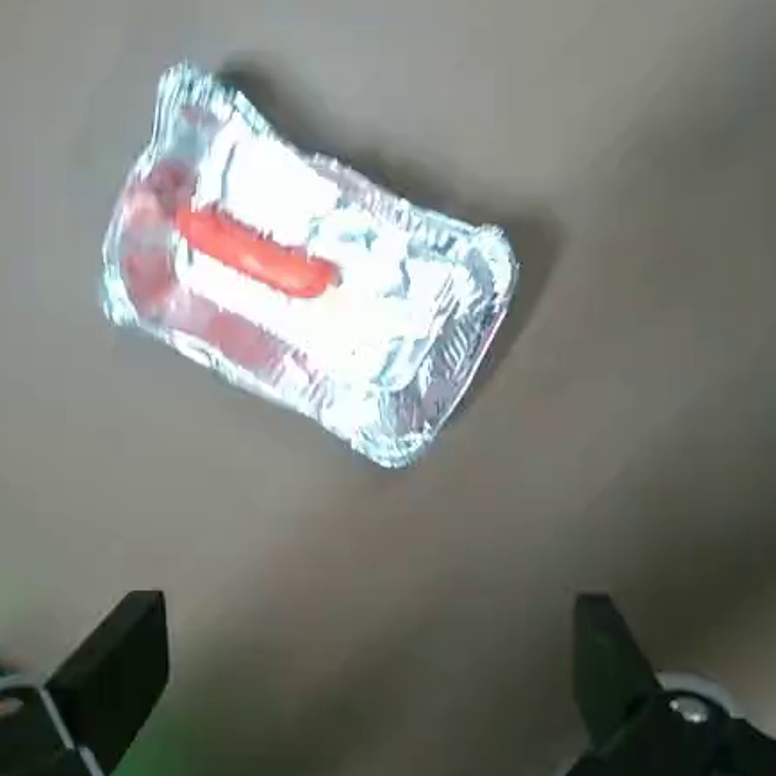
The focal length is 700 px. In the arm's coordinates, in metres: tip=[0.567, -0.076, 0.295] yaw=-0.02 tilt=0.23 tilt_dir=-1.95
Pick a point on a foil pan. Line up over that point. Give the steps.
Foil pan: at (330, 297)
Going straight down, the gripper lands at: (442, 309)
Error right in the image ≈ -0.071 m
Error up in the image ≈ 0.004 m
Image right, in the arm's axes = (cos(yaw), sin(yaw)) = (cos(-0.02), sin(-0.02)) = (1.000, -0.020)
Image up, in the arm's axes = (-sin(yaw), cos(yaw)) = (0.020, 1.000)
Move = error right × image right + error up × image up = -0.071 × (1.000, -0.020) + 0.004 × (0.020, 1.000) = (-0.071, 0.005) m
Target = tip + move = (0.567, -0.076) + (-0.071, 0.005) = (0.496, -0.071) m
Length of the move = √((-0.071)² + 0.005²) = 0.071 m
Lined up already (within 0.02 m)? 0.071 ≥ 0.02, so no
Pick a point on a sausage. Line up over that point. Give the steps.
Sausage: at (288, 270)
Going straight down, the gripper lands at: (442, 309)
Error right in the image ≈ -0.096 m
Error up in the image ≈ 0.021 m
Image right, in the arm's axes = (cos(yaw), sin(yaw)) = (cos(-0.02), sin(-0.02)) = (1.000, -0.020)
Image up, in the arm's axes = (-sin(yaw), cos(yaw)) = (0.020, 1.000)
Move = error right × image right + error up × image up = -0.096 × (1.000, -0.020) + 0.021 × (0.020, 1.000) = (-0.096, 0.023) m
Target = tip + move = (0.567, -0.076) + (-0.096, 0.023) = (0.471, -0.053) m
Length of the move = √((-0.096)² + 0.023²) = 0.099 m
Lined up already (within 0.02 m)? 0.099 ≥ 0.02, so no
